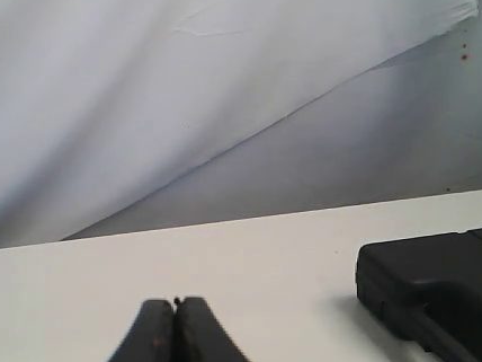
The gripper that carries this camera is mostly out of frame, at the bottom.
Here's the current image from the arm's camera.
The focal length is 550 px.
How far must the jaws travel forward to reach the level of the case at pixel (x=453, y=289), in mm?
295 millimetres

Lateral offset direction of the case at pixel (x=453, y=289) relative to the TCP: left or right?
right

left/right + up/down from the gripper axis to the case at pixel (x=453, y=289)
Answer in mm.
right: 224 millimetres / down: 141 millimetres

